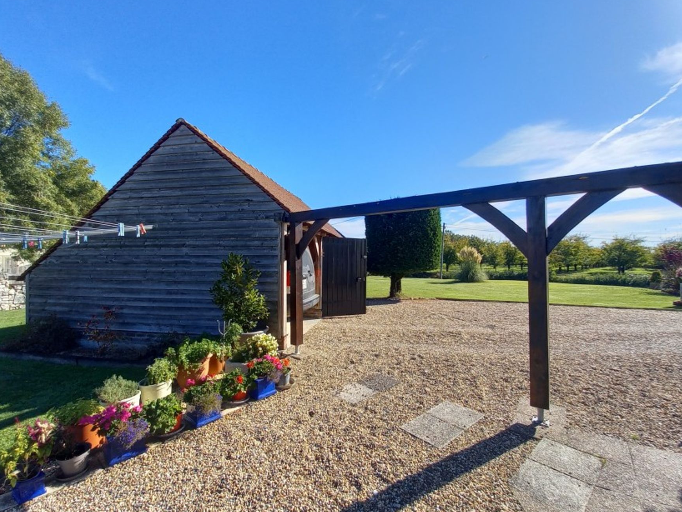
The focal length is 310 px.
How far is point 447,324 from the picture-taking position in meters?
9.18

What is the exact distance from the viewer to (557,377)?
16.8ft

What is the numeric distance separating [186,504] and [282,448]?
3.26 ft

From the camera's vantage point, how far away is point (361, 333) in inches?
322

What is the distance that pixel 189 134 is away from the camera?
709cm

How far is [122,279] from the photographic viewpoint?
7294mm

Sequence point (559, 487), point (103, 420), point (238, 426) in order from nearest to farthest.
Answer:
point (559, 487)
point (103, 420)
point (238, 426)

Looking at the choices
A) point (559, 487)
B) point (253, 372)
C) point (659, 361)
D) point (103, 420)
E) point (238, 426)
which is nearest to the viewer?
point (559, 487)

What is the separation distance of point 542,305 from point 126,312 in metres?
8.27

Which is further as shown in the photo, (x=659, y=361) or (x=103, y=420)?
(x=659, y=361)

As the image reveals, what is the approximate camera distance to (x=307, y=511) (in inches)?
97.7

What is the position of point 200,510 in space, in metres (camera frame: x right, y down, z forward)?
(-1.15, 2.08, 2.53)

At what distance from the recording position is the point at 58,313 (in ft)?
24.7

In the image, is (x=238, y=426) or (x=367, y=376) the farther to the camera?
(x=367, y=376)

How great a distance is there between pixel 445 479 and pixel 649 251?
119 feet

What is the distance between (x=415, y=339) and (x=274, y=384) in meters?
4.02

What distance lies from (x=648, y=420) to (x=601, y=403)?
0.48m

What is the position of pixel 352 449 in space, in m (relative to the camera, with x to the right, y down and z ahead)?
(0.12, 2.05, 3.28)

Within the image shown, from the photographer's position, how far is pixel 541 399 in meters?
3.64

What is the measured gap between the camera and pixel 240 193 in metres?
6.84

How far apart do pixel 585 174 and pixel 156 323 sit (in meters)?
8.23

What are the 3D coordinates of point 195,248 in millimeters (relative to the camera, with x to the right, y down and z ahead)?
(-3331, -170, 7032)
